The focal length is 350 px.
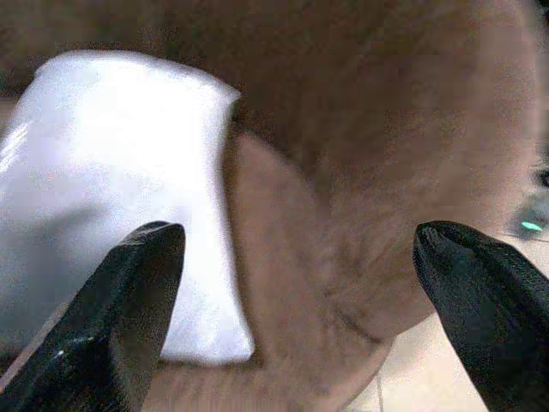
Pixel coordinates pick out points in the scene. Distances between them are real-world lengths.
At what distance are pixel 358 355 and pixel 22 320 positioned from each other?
357 mm

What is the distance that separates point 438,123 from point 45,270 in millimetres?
365

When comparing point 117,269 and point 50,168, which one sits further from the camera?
point 50,168

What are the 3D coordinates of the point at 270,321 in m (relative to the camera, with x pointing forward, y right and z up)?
(0.423, -0.002, -0.146)

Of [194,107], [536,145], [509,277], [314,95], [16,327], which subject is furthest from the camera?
[314,95]

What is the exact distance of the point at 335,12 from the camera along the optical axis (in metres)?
0.48

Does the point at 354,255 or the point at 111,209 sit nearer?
the point at 111,209

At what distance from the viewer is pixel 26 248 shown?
10.26 inches

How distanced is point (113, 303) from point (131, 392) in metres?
0.02

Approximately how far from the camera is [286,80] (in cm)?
54.7

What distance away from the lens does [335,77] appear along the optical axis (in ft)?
1.63

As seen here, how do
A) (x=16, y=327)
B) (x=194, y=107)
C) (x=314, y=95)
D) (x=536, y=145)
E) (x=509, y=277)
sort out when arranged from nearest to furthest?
(x=509, y=277)
(x=16, y=327)
(x=536, y=145)
(x=194, y=107)
(x=314, y=95)

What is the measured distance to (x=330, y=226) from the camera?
1.478 ft

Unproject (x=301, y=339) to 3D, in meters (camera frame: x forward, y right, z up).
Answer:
(0.421, 0.036, -0.167)

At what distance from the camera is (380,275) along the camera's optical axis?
1.159 feet

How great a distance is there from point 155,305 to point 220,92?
0.50 meters

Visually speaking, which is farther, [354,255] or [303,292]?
[303,292]

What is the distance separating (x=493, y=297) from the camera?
0.07 meters

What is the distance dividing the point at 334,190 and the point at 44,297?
0.34 meters

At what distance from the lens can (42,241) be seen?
26.4 centimetres

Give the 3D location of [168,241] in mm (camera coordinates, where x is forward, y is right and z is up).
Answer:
(91, -27, -10)

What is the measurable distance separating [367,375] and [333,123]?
1.106ft

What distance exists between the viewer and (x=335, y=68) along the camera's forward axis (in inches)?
19.44
